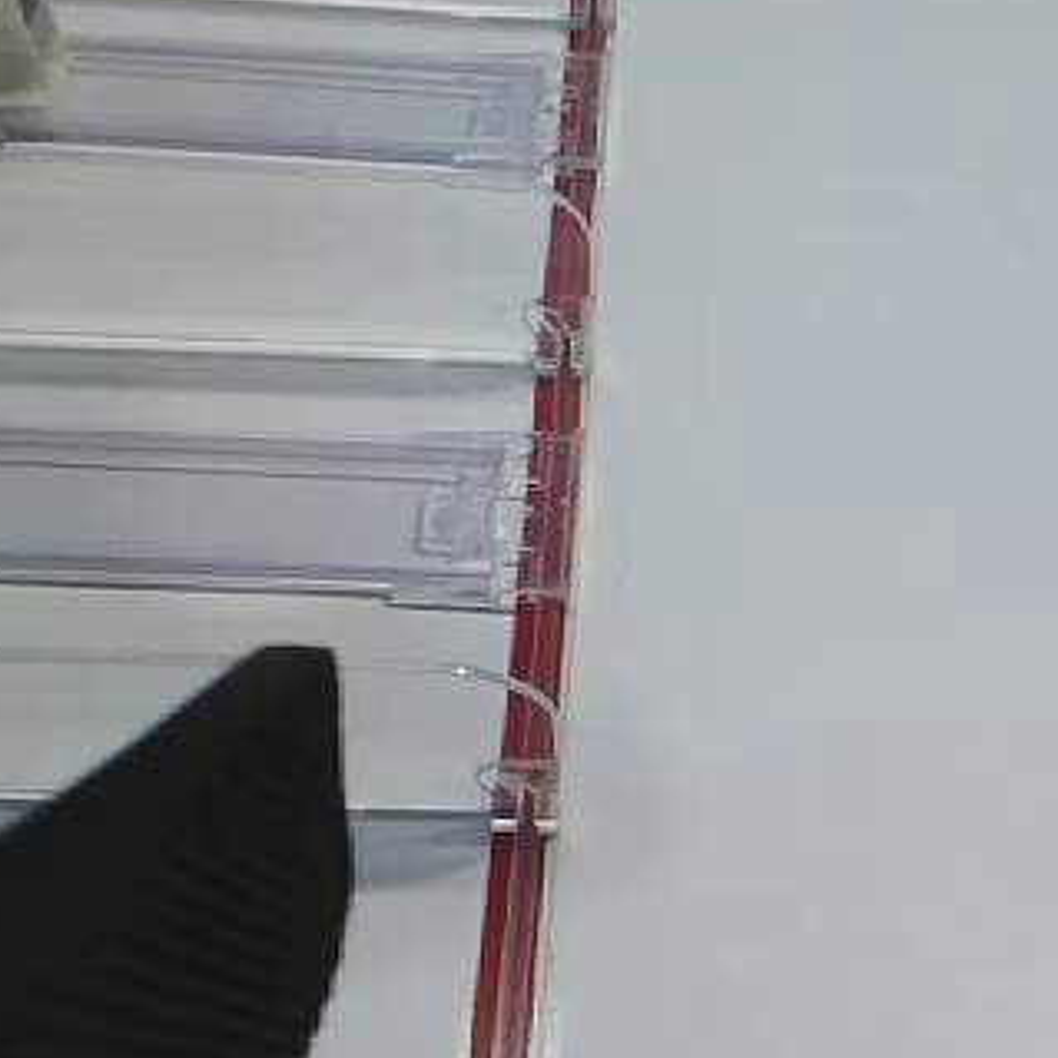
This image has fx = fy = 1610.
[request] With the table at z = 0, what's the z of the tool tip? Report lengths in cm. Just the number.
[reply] 17
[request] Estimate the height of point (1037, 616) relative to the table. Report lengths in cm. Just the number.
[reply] 0
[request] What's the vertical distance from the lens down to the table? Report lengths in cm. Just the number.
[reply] 28
